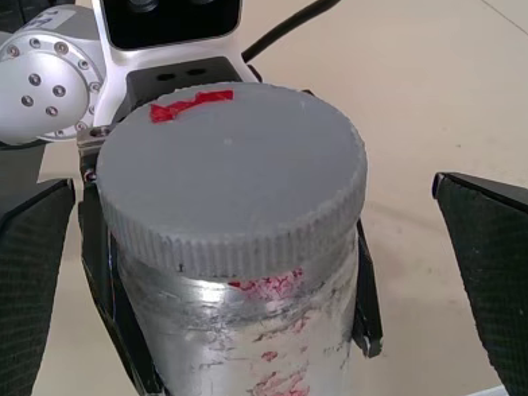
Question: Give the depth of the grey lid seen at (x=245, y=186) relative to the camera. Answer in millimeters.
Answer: 80 mm.

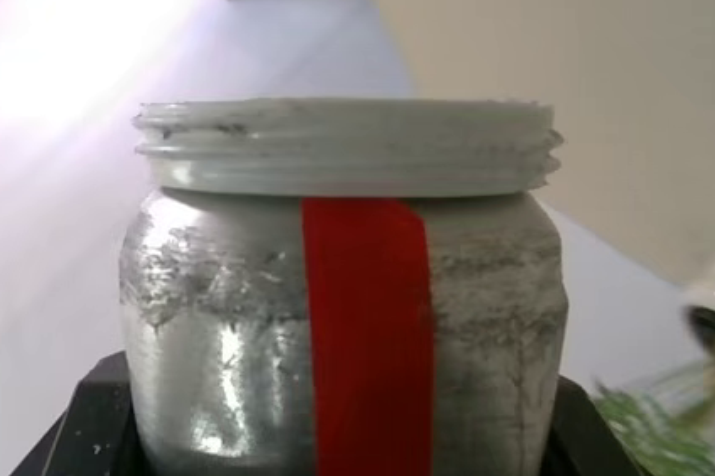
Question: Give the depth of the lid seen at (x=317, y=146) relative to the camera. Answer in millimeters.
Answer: 57 mm.

